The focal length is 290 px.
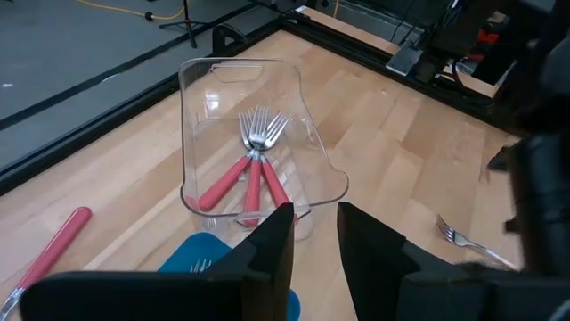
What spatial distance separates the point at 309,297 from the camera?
324mm

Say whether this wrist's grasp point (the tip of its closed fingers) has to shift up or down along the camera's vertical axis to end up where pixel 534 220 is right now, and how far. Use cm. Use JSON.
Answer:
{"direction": "down", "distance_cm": 2.3}

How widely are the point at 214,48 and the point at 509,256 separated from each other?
26.08 inches

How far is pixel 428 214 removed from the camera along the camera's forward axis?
1.399ft

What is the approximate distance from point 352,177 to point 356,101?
200mm

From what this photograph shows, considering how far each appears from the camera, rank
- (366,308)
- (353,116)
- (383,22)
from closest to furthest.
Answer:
1. (366,308)
2. (353,116)
3. (383,22)

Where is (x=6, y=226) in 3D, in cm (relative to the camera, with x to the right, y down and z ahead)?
(-31.3, 7.1, 31.8)

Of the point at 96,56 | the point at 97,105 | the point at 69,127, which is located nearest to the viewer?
the point at 69,127

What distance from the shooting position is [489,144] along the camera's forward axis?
55.7 cm

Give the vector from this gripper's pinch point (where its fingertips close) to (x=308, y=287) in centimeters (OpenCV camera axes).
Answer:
(1.4, 12.4, 22.1)

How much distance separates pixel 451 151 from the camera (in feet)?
1.729

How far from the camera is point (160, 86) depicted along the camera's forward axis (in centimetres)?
48.8

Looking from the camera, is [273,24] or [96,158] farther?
[273,24]

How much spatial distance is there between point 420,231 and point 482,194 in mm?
154

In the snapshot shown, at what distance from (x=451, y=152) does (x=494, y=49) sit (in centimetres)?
53.6

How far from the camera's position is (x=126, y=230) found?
0.338m

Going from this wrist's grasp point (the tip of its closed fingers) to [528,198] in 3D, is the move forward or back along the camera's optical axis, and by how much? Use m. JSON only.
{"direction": "forward", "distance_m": 0.108}

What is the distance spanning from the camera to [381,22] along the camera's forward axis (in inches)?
116.71

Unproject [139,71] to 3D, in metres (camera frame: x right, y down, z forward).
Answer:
(-0.972, -0.598, 1.877)

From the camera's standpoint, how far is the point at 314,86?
587 mm

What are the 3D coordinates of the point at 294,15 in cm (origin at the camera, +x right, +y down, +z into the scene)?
(1.8, -38.6, 75.1)

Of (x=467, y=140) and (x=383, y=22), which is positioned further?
(x=383, y=22)

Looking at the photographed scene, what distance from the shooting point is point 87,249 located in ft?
1.041

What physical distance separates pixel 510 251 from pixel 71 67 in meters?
2.308

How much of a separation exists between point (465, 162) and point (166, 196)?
49.9cm

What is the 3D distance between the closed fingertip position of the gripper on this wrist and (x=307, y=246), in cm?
26.8

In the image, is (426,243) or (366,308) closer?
(366,308)
